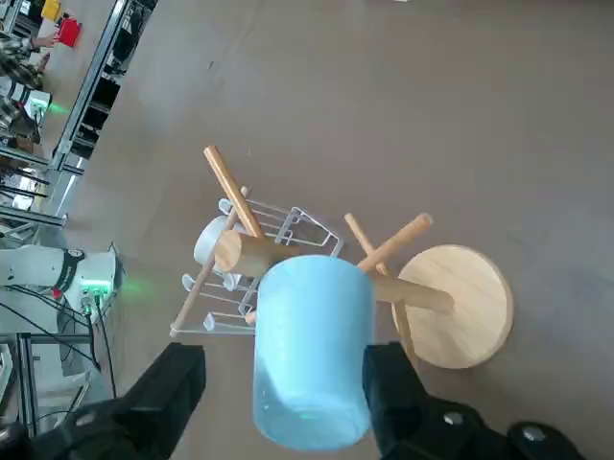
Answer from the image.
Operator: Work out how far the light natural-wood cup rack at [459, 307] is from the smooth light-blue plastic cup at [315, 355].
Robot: ~32.5 cm
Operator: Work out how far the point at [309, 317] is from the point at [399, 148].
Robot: ~44.1 cm
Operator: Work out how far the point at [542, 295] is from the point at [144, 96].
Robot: ~138.8 cm
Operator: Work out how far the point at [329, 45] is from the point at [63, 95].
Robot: ~230.6 cm
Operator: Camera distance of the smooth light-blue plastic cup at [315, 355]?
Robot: ~17.2 cm
